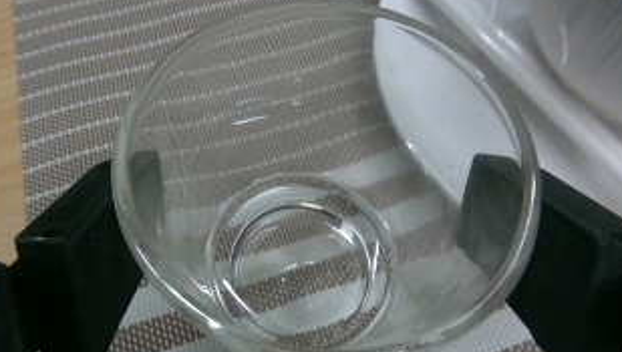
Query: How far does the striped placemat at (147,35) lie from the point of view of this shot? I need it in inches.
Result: Roughly 7.9 in.
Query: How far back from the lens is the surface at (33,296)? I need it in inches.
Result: Roughly 2.6 in from the viewpoint.
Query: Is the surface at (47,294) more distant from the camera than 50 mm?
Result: Yes.
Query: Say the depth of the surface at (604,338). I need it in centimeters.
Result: The surface at (604,338) sits about 7.6 cm away.
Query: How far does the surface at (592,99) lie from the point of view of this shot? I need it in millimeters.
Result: I'd estimate 158 mm.
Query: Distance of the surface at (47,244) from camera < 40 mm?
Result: No.
